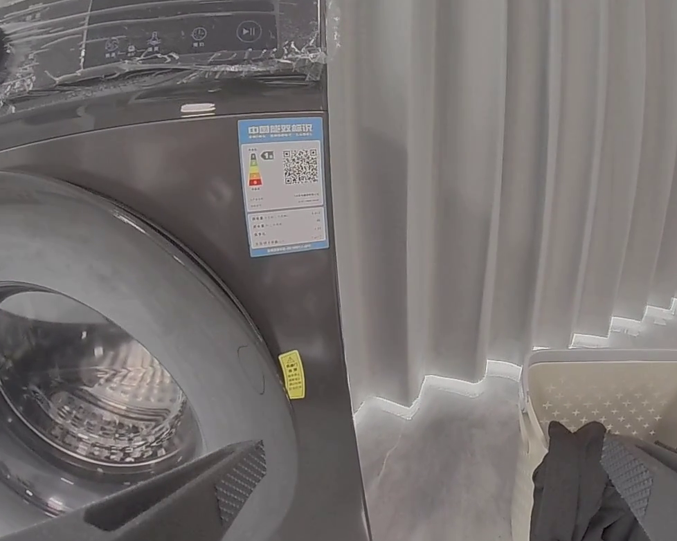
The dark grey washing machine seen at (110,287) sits 26.4 centimetres from the camera.
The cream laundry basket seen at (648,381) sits 48.1 centimetres from the camera.
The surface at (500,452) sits 74.4 centimetres from the camera.
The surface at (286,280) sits 31.8 centimetres from the camera.
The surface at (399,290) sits 83.0 centimetres from the camera.
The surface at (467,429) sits 84.1 centimetres from the camera.
